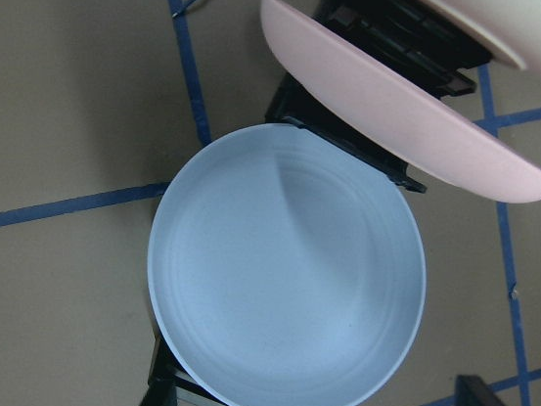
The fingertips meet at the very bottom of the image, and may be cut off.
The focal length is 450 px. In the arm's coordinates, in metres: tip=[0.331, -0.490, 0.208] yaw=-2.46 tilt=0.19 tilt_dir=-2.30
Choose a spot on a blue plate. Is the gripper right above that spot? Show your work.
Blue plate: pixel (283, 274)
Going straight down, the gripper lands at: (249, 285)
Offset right in the picture: about 0.026 m
Offset up in the picture: about 0.007 m
Picture right, in the arm's axes = (cos(yaw), sin(yaw)) = (cos(-2.46), sin(-2.46)) = (-0.777, -0.630)
Picture up, in the arm's axes = (-sin(yaw), cos(yaw)) = (0.630, -0.777)
Move = offset right * picture right + offset up * picture up = 0.026 * (-0.777, -0.630) + 0.007 * (0.630, -0.777) = (-0.016, -0.022) m
New position = tip + move = (0.331, -0.490) + (-0.016, -0.022) = (0.315, -0.512) m
Distance to move = sqrt((-0.016)^2 + (-0.022)^2) = 0.027 m
Lined up (within 0.02 m)? 0.027 >= 0.02, so no
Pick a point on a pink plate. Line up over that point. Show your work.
Pink plate: pixel (401, 108)
Going straight down, the gripper lands at: (249, 285)
Offset right in the picture: about 0.046 m
Offset up in the picture: about 0.103 m
Picture right, in the arm's axes = (cos(yaw), sin(yaw)) = (cos(-2.46), sin(-2.46)) = (-0.777, -0.630)
Picture up, in the arm's axes = (-sin(yaw), cos(yaw)) = (0.630, -0.777)
Move = offset right * picture right + offset up * picture up = 0.046 * (-0.777, -0.630) + 0.103 * (0.630, -0.777) = (0.029, -0.109) m
New position = tip + move = (0.331, -0.490) + (0.029, -0.109) = (0.360, -0.599) m
Distance to move = sqrt(0.029^2 + (-0.109)^2) = 0.113 m
Lined up before moving (within 0.02 m)? 0.113 >= 0.02, so no
